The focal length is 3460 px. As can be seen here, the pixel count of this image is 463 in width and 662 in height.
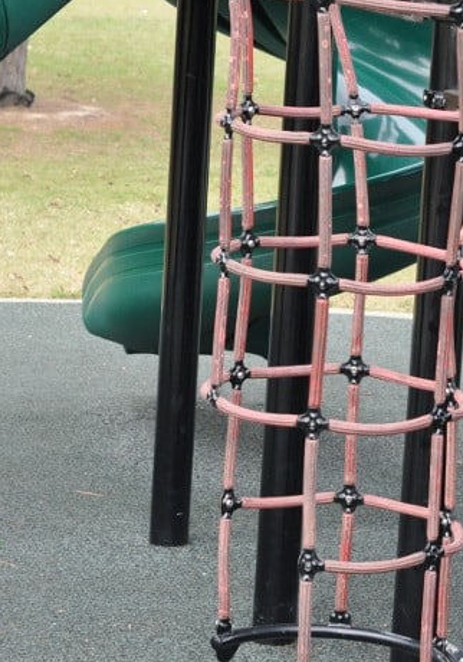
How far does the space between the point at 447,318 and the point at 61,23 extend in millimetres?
39848

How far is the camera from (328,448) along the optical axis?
13259mm

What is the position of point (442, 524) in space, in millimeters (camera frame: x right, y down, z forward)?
(396, 363, 6508)

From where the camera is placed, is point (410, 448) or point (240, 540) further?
point (240, 540)

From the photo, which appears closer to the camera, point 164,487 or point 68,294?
point 164,487

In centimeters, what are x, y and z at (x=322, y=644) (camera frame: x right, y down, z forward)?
(25, 86, 954)

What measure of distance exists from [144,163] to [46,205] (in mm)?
3528

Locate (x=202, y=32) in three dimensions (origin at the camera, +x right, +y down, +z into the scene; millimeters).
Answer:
(-91, -918, 10611)

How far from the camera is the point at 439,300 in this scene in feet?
24.5

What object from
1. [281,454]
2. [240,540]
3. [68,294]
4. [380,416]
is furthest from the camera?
[68,294]

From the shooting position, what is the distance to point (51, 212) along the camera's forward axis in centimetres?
2505

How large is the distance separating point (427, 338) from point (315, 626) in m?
0.95

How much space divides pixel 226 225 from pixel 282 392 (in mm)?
2950

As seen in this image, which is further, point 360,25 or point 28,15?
point 360,25

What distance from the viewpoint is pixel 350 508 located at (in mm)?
6957

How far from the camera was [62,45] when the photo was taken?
134 feet

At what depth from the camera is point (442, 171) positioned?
7495 mm

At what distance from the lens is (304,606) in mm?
6074

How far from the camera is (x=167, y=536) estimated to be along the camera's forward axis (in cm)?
1099

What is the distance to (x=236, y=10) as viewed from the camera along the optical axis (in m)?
6.16

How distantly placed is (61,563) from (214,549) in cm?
61

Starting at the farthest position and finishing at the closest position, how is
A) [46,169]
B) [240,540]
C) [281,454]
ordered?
1. [46,169]
2. [240,540]
3. [281,454]

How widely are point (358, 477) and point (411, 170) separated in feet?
3.67
